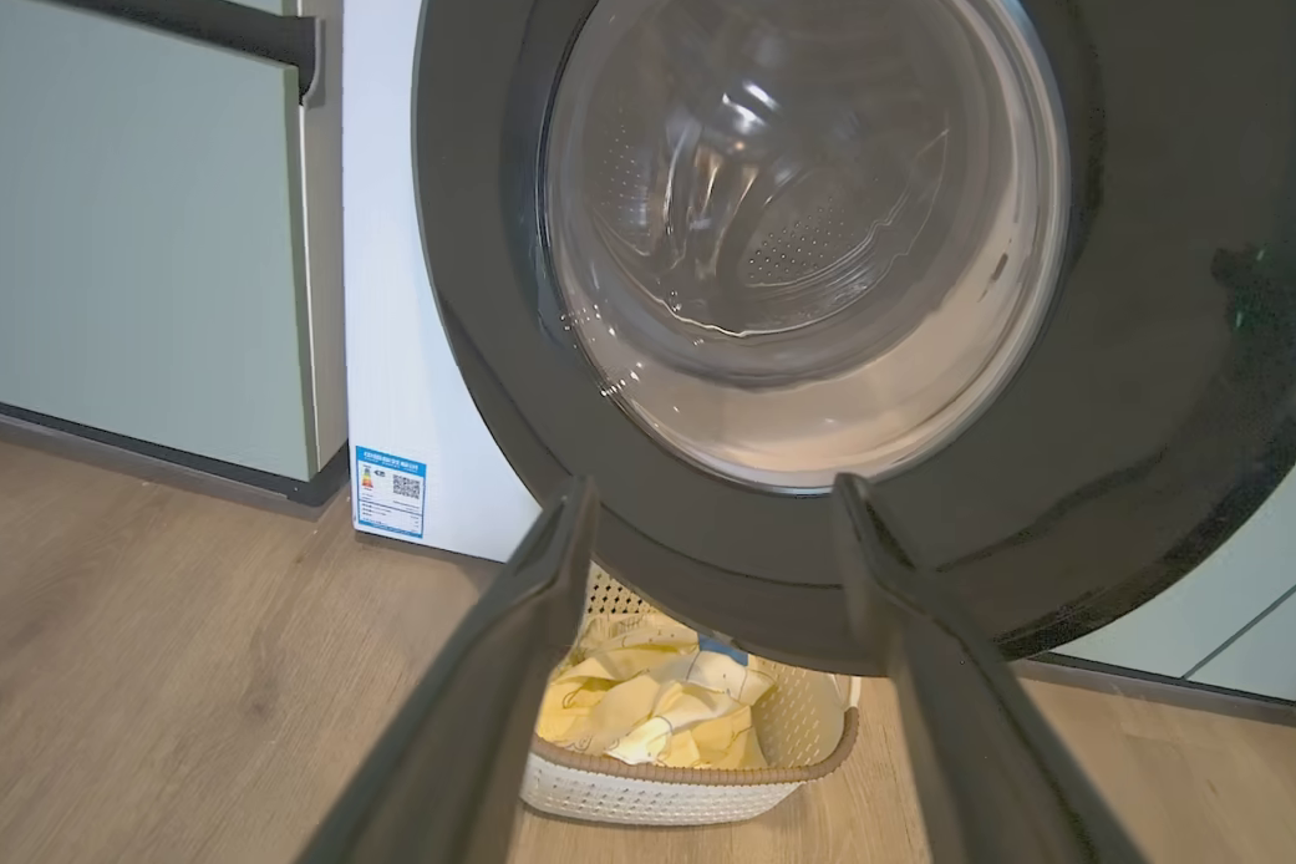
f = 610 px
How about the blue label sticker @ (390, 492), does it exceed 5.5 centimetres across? yes
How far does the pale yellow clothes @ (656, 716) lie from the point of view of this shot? around 43.3 centimetres
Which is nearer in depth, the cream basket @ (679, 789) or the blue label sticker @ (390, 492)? the cream basket
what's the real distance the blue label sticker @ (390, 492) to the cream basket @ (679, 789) around 39.0 centimetres
